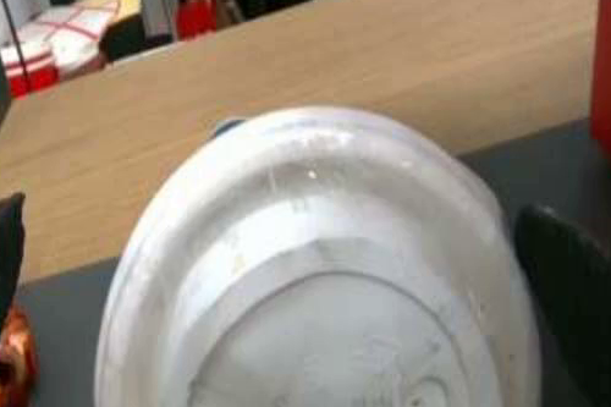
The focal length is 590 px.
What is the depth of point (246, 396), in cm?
11.0
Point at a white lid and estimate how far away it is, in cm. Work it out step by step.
Pixel: (313, 361)
Edge pixels: (97, 351), (539, 351)
Span in pixels = 539 - 97 = 442 px
True span ≈ 8.7 cm
Depth = focal length × true span / span in pixels = 590 × 8.7 / 442 = 11.6 cm
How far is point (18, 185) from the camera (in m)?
0.37
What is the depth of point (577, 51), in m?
0.30
